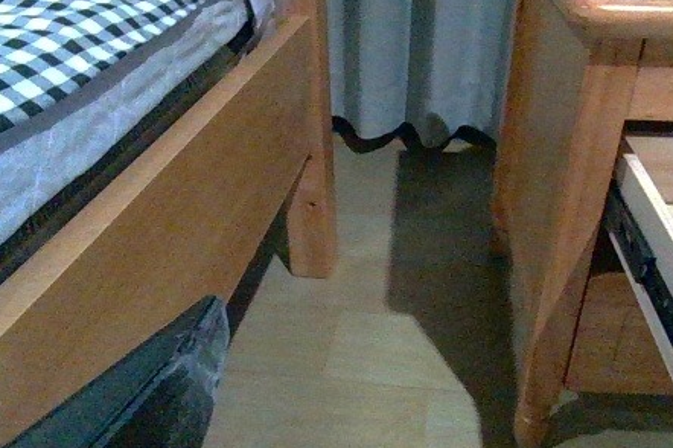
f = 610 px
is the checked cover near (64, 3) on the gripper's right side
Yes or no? no
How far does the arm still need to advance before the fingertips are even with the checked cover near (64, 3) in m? roughly 0.283 m
